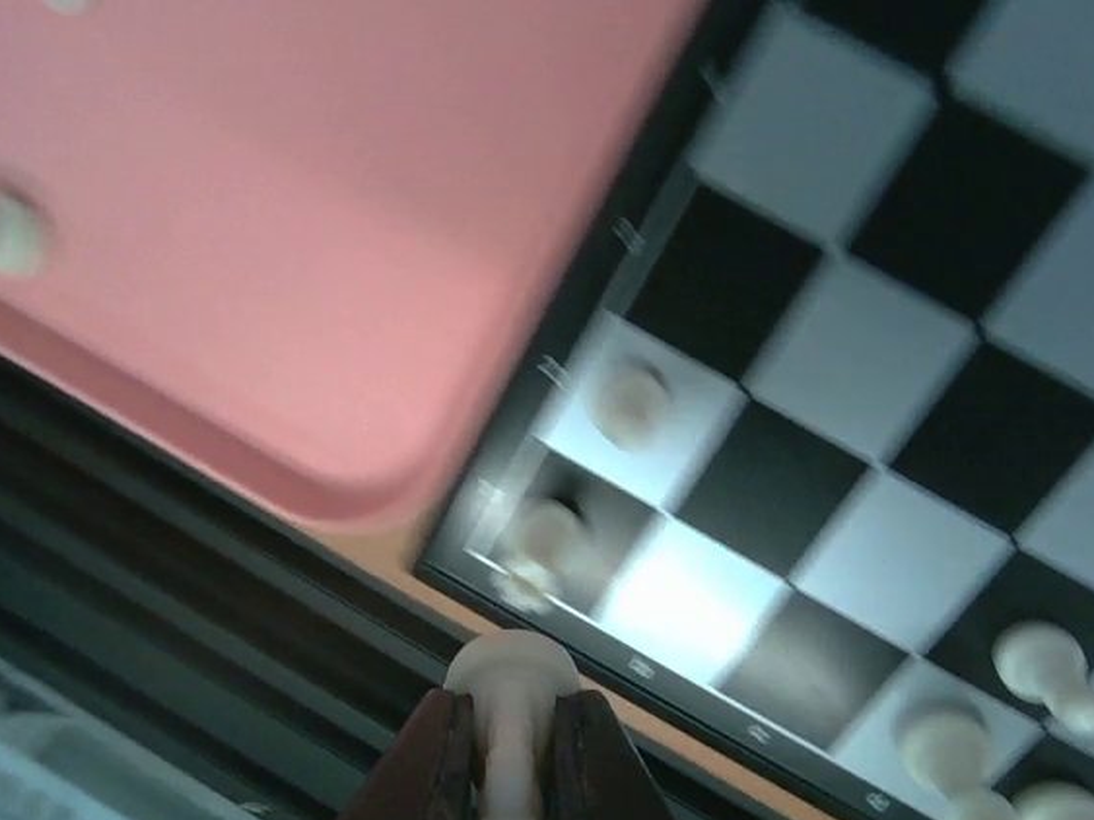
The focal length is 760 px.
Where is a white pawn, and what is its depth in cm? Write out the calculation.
Location: (1038, 659)
Edge pixels: (1034, 703), (1082, 655)
Size in the image = sqrt((1082 - 1034)^2 + (703 - 655)^2) = 68 px
Real size: about 1.4 cm
Distance from the camera = focal length * real size / size in the image = 760 * 1.4 / 68 = 15.6 cm
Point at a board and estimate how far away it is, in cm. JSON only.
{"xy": [869, 286], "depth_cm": 14.6}
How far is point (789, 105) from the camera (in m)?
0.141
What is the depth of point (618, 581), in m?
0.174
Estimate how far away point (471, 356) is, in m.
0.178
